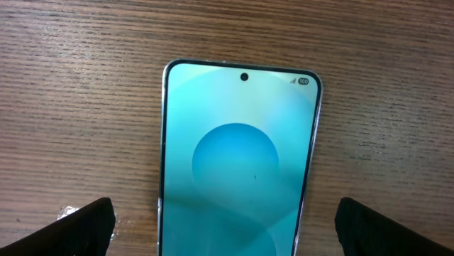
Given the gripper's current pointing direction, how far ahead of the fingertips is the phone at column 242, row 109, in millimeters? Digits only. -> 30
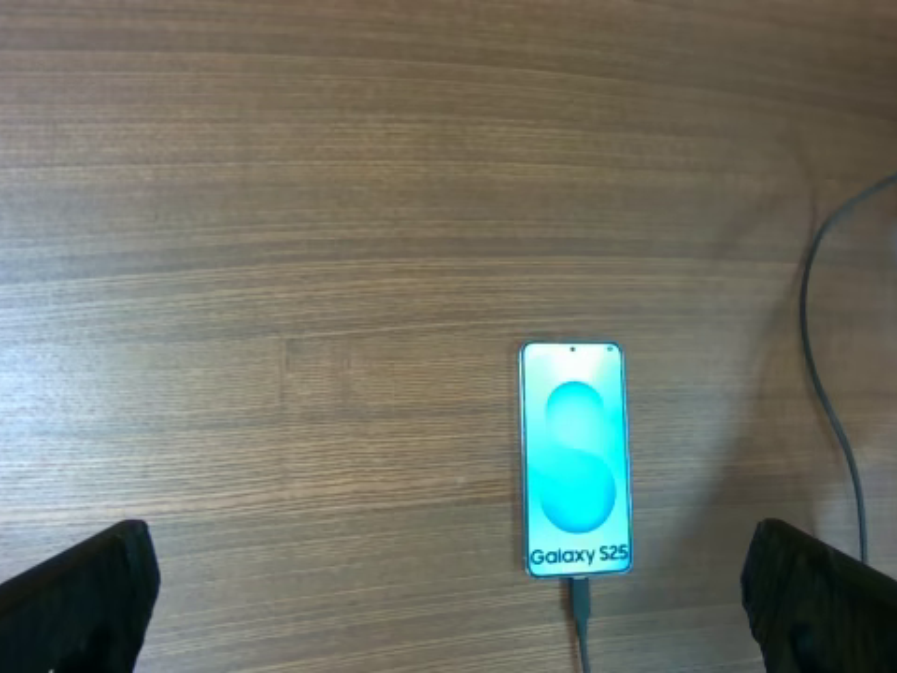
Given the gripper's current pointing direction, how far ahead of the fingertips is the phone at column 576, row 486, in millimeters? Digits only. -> 231
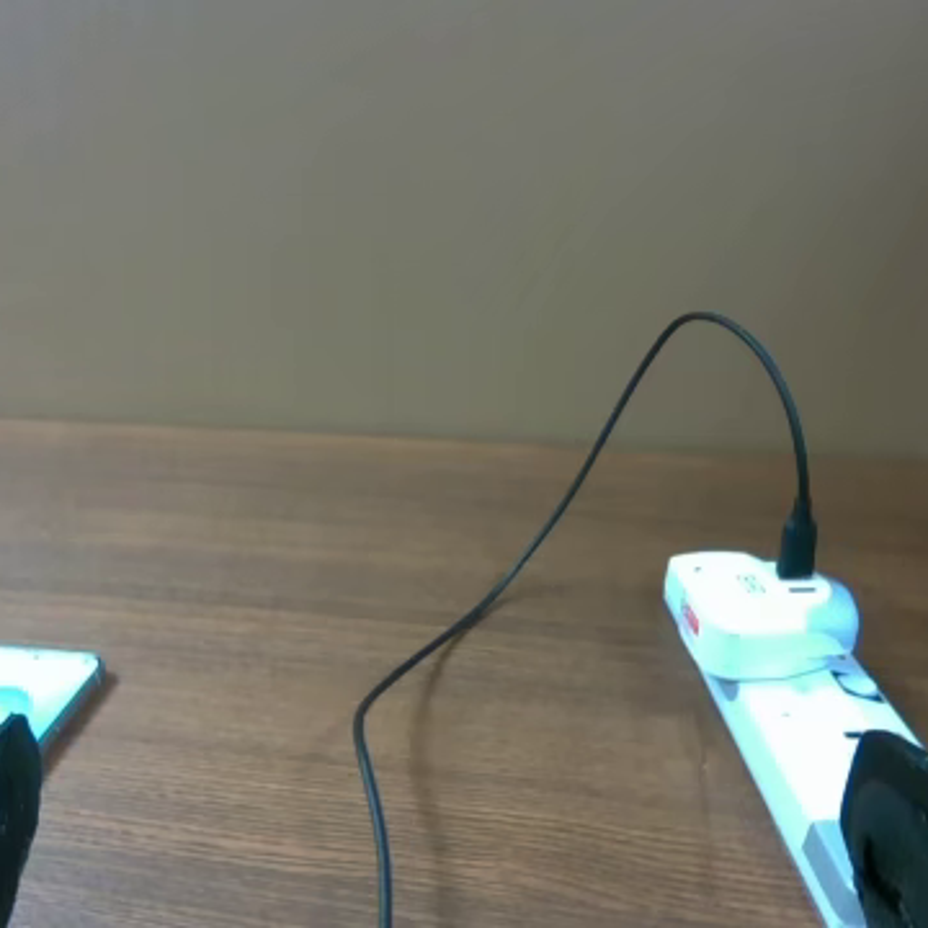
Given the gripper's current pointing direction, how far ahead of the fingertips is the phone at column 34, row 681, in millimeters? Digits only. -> 227
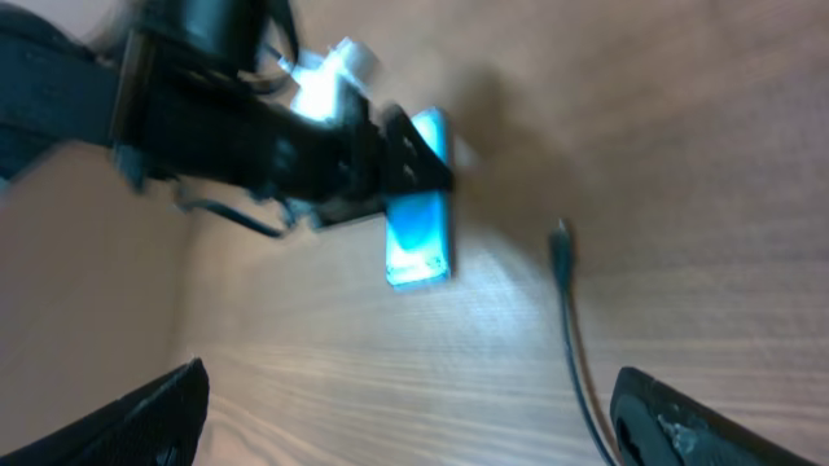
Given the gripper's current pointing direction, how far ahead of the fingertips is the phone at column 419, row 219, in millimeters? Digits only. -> 237
